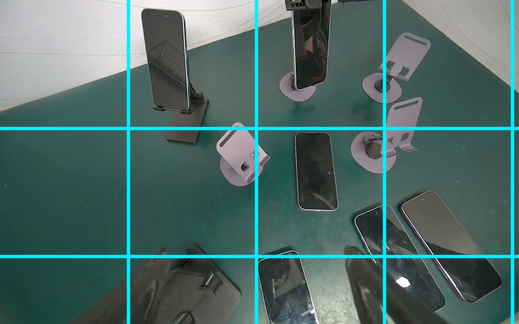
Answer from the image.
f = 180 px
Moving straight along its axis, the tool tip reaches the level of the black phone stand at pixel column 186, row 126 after thirty-three centimetres.
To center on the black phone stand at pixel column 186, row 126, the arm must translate left.
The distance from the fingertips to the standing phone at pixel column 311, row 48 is thirty-six centimetres.
